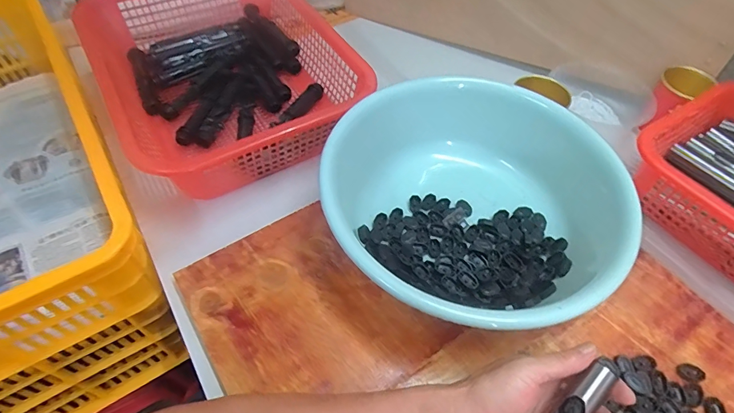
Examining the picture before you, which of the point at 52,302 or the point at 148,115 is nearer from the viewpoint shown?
the point at 52,302

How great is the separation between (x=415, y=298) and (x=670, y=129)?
0.405 metres

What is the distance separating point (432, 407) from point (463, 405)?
23 millimetres

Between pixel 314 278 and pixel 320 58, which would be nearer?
pixel 314 278

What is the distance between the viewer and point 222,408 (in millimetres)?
314

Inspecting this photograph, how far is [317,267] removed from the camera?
45.1cm

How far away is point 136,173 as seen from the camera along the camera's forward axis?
518 mm

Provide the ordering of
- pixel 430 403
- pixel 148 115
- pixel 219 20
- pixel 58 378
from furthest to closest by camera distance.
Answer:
pixel 219 20 > pixel 148 115 > pixel 58 378 > pixel 430 403

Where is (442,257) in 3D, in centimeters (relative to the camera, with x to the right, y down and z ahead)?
(8.2, 5.6, 44.9)

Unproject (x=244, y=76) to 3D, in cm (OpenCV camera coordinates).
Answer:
(-18.3, -19.4, 61.6)

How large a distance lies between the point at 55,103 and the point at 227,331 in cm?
56.9

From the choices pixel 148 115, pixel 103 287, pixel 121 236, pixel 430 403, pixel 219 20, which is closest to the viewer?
pixel 430 403

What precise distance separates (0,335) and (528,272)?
0.532 meters

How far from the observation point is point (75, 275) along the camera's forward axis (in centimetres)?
38.4

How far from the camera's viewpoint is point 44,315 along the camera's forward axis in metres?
0.418

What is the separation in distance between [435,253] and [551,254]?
0.417 feet

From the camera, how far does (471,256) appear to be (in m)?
0.450

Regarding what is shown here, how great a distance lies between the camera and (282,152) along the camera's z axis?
509mm

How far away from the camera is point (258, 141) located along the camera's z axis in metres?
0.451

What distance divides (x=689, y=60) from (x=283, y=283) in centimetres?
63.2

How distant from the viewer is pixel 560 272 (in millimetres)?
424

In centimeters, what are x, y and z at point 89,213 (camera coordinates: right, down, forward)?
(-38.4, 1.0, 57.1)

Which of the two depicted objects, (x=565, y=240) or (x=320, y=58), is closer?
(x=565, y=240)
